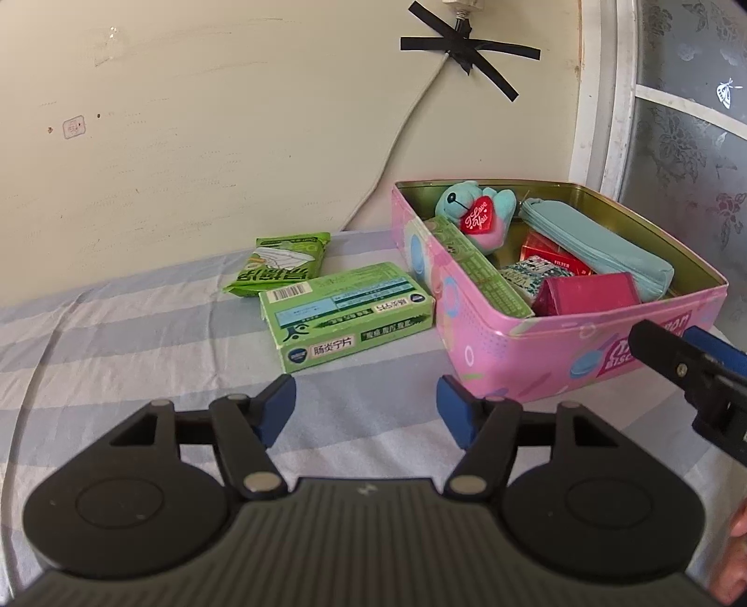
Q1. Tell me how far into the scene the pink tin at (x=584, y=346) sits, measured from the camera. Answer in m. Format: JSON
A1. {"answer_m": 0.187}

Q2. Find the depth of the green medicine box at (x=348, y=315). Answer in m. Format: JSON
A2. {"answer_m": 0.252}

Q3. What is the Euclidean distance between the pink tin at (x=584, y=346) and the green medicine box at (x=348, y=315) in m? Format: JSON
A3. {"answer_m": 0.165}

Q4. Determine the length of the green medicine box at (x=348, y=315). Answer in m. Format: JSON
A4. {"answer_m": 0.124}

